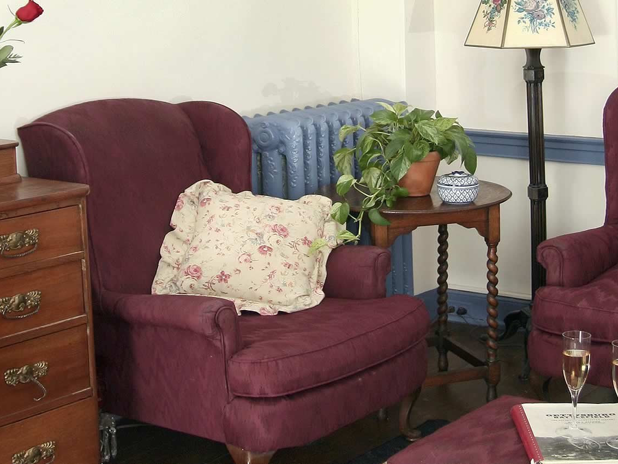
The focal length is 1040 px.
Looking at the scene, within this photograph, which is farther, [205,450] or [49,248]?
[205,450]

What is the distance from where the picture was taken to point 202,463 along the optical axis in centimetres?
291

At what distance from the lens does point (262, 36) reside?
12.1 feet

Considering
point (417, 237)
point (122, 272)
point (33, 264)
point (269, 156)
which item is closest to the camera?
point (33, 264)

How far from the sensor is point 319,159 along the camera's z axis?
11.7 feet

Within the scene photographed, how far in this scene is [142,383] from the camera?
2728 mm

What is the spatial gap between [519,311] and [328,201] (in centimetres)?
112

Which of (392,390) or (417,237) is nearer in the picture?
(392,390)

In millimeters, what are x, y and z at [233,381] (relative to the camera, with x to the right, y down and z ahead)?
(-181, 360, 2500)

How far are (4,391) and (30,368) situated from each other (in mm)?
78

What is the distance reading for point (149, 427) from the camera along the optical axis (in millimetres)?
3187

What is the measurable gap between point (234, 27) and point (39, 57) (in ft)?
2.67

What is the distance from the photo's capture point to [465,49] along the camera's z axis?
4.05 meters

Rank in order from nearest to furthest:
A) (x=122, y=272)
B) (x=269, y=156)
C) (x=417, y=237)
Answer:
(x=122, y=272) < (x=269, y=156) < (x=417, y=237)

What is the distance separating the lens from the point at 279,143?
345 centimetres

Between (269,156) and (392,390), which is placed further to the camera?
(269,156)

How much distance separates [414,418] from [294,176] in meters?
0.88

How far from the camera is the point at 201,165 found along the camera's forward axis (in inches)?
125

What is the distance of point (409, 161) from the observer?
3.10 m

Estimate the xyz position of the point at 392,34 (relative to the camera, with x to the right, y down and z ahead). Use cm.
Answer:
(32, -76, 402)

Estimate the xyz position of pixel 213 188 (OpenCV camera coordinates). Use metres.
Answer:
(-0.28, -0.13, 3.05)

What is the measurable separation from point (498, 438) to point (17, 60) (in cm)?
161

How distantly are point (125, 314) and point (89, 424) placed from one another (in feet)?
0.95
